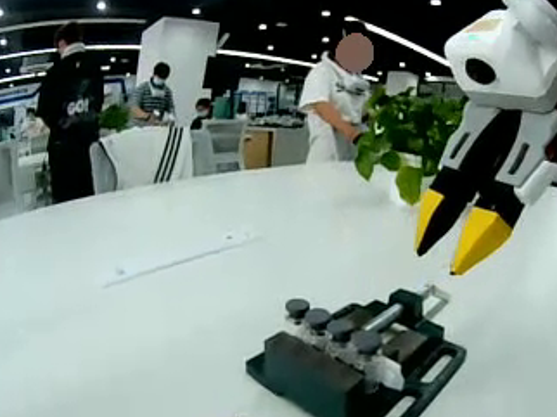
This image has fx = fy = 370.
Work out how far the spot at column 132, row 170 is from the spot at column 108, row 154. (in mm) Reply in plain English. Taking depth into account, the spot at column 132, row 170 and the spot at column 108, row 154 are 95 mm apart.
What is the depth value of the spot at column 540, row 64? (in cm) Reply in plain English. The distance between the lens and the spot at column 540, row 64 is 18.4 cm.
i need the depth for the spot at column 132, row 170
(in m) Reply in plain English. The camera is separated from the spot at column 132, row 170 by 1.069 m.
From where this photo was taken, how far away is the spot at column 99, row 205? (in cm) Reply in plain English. The z-distance from the camera to the spot at column 99, row 205 is 89.8 cm.
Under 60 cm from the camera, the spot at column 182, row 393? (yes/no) yes
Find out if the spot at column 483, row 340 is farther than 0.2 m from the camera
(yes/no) yes
